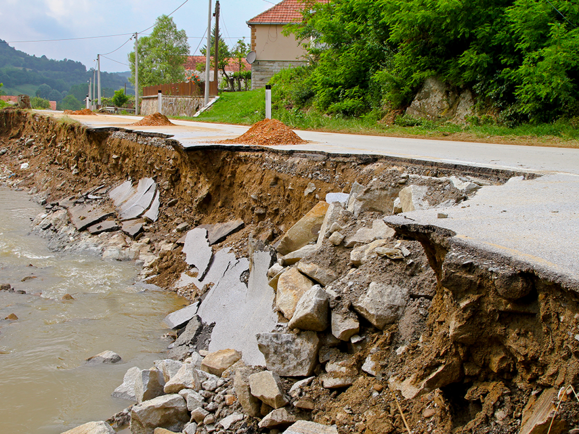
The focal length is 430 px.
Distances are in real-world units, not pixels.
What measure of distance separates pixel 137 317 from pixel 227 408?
8.98 feet

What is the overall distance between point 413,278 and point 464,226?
0.55 metres

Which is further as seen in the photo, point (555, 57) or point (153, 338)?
point (555, 57)

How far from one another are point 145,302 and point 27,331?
1350 mm

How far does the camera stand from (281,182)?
5.84m

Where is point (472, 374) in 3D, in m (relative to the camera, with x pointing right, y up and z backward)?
(0.94, -0.81, -2.21)

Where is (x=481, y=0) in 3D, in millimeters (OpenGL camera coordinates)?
(5260, 5924, -11781)

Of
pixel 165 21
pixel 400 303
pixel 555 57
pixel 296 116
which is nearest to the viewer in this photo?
pixel 400 303

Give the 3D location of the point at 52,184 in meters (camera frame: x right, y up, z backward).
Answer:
(-6.76, 0.93, -12.27)

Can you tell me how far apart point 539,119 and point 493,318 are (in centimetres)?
1065

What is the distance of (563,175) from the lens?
444 cm

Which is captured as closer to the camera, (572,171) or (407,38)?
(572,171)

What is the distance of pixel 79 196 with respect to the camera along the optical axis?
10.3 metres

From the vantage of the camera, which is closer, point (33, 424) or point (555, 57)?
point (33, 424)

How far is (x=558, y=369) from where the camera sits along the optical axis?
1.79 meters

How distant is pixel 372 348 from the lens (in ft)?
8.89

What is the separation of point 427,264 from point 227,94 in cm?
2806

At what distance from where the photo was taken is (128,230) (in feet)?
26.4

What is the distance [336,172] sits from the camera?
5273mm

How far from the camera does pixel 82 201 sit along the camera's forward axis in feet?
32.6

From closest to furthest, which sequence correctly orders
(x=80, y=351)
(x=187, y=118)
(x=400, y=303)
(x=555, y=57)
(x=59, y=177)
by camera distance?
(x=400, y=303), (x=80, y=351), (x=555, y=57), (x=59, y=177), (x=187, y=118)

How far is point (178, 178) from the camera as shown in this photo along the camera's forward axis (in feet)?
26.2

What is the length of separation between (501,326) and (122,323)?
4239 millimetres
